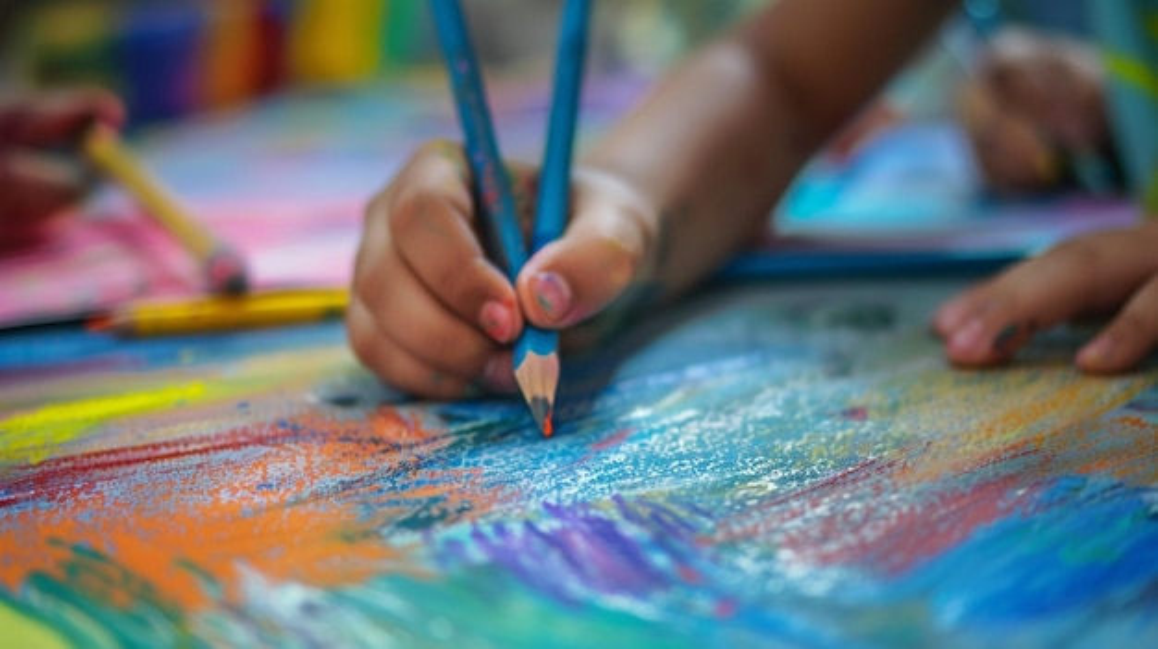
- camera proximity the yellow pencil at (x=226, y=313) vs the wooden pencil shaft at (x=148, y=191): the yellow pencil
